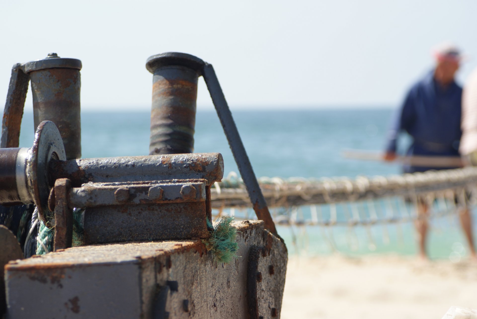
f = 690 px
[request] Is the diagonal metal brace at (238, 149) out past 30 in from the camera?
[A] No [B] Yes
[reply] [B]
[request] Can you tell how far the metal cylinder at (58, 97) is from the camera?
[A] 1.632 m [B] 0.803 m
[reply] [A]
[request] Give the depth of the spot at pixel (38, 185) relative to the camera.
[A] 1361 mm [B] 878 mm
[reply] [A]
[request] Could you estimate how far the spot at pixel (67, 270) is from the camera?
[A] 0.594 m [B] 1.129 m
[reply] [B]
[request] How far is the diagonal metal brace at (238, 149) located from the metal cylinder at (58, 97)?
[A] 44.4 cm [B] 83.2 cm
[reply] [A]
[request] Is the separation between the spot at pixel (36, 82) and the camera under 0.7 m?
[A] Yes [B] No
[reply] [B]
